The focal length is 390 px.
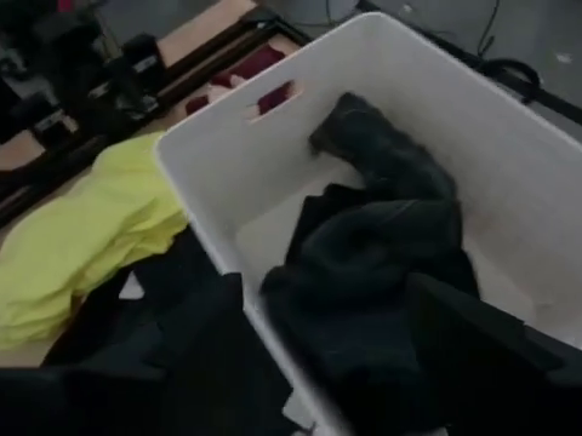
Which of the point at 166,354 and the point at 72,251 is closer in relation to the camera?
the point at 166,354

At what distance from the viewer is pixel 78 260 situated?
20.36 inches

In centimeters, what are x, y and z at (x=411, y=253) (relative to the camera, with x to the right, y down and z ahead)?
(10.9, 3.3, 35.8)

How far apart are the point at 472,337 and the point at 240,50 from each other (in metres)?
0.78

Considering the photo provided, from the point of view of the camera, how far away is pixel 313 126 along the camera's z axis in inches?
20.13

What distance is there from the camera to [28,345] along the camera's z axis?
0.56 meters

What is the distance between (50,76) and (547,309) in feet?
2.28

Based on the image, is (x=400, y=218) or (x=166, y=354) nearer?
(x=166, y=354)

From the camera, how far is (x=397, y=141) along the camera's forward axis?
42.8 cm

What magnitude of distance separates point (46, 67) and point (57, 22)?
6.8 centimetres

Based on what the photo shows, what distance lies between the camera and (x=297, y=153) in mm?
534

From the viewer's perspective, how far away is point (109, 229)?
0.52 m

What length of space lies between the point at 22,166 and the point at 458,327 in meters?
0.83

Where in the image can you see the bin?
(575, 158)

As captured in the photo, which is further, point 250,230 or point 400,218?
point 250,230

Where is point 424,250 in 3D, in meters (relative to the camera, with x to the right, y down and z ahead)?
(0.121, 0.029, 0.355)

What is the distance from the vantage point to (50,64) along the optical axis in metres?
0.51

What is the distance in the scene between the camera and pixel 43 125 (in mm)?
682
